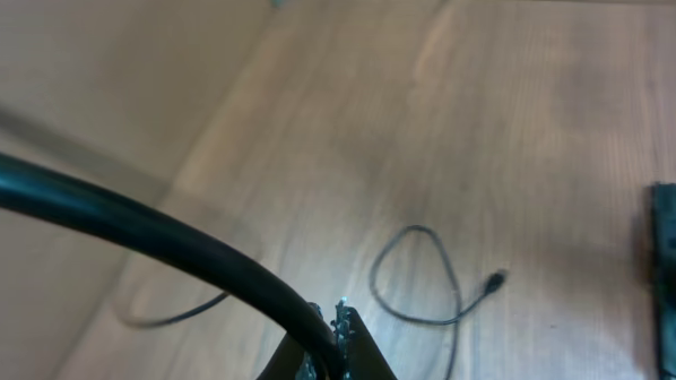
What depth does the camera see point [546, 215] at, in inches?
approximately 20.7 inches
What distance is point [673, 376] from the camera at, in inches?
approximately 15.6 inches
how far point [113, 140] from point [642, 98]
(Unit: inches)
approximately 33.0 inches
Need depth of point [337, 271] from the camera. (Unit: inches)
approximately 21.1 inches
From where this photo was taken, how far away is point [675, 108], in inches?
approximately 22.7 inches
